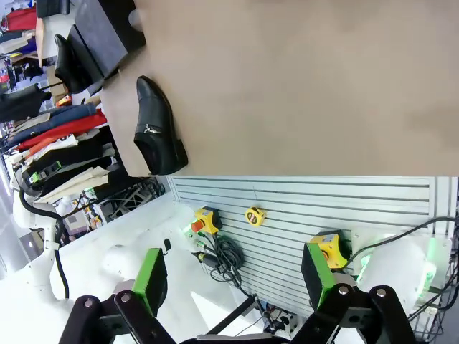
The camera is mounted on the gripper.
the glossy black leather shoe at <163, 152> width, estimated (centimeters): 10.2
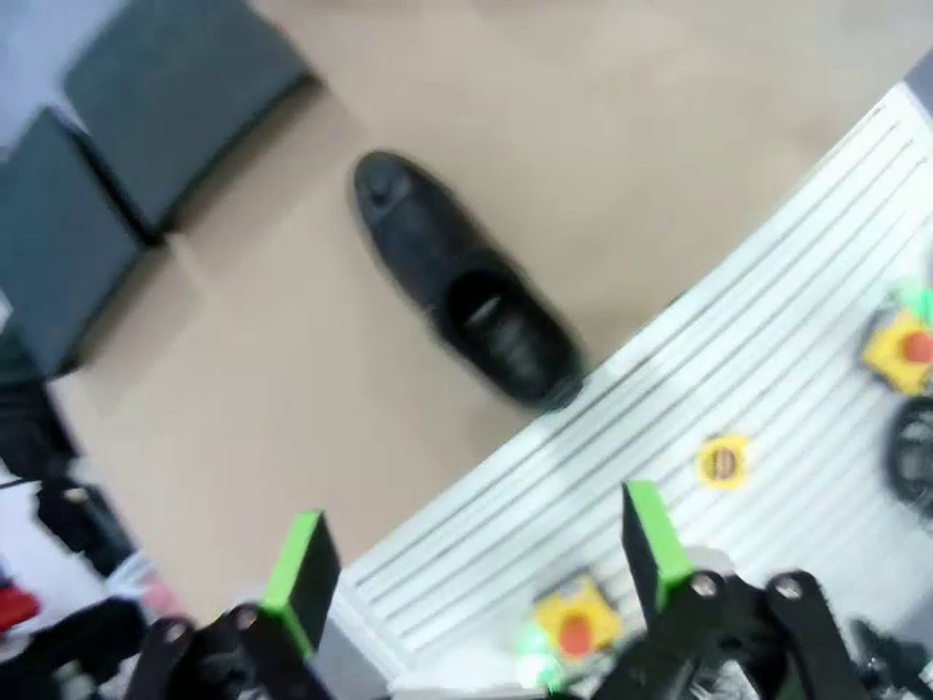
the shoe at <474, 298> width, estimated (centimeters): 6.8
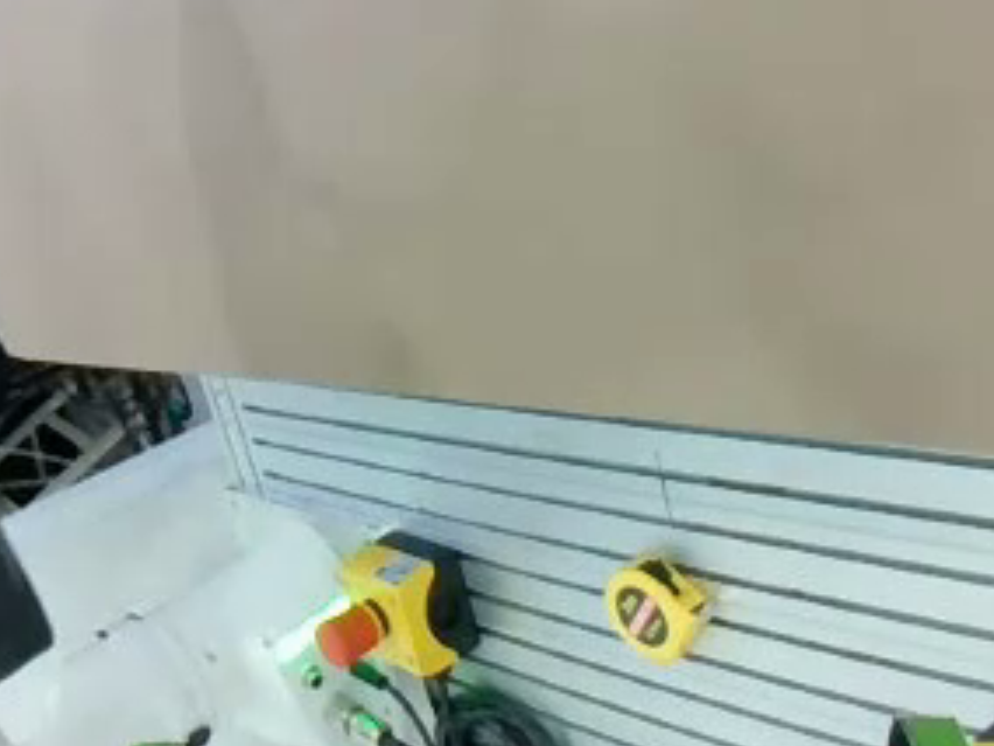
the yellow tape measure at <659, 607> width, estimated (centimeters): 5.8
